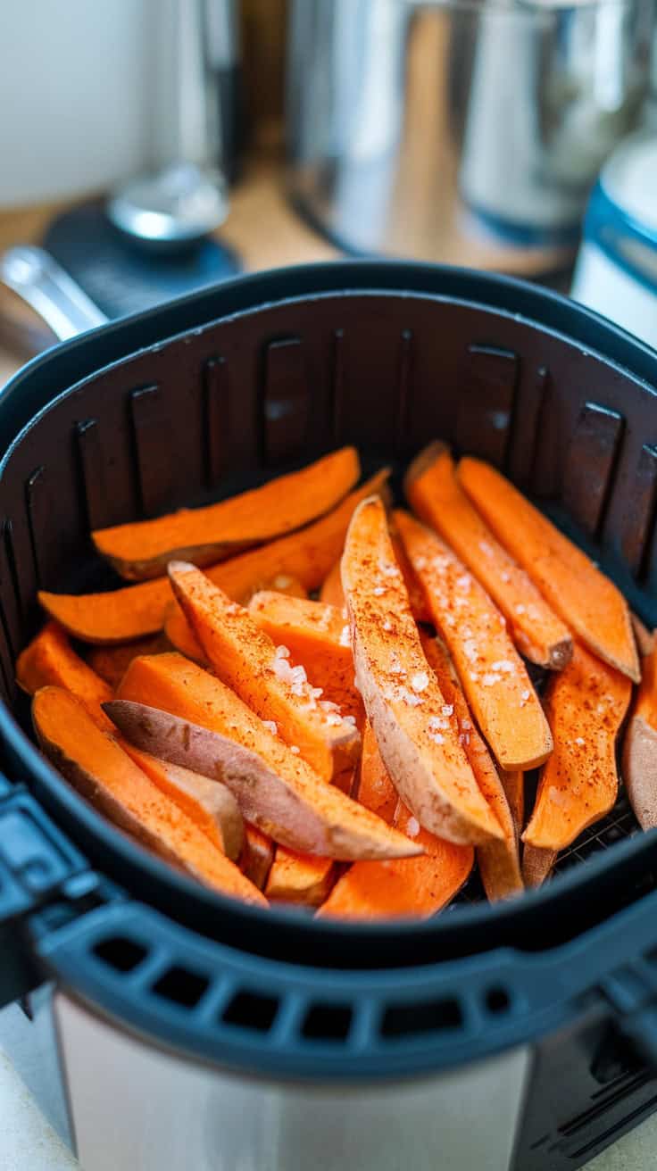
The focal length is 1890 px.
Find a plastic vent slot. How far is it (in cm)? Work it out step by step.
Pixel: (420, 1017)
Edge pixels: (382, 1024), (461, 1012)
Size in pixels = sqrt((461 - 382)^2 + (1024 - 1012)^2) = 80 px
True size: about 1.9 cm
Depth = focal length * true size / size in pixels = 1890 * 1.9 / 80 = 44.9 cm
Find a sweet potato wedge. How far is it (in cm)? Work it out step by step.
Pixel: (405, 689)
Edge pixels: (353, 513), (457, 843)
Size in pixels = sqrt((457 - 353)^2 + (843 - 513)^2) = 346 px
True size: about 9.6 cm
Depth = focal length * true size / size in pixels = 1890 * 9.6 / 346 = 52.4 cm
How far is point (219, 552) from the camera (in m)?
0.60
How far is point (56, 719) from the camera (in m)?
0.52
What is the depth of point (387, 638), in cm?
54.0
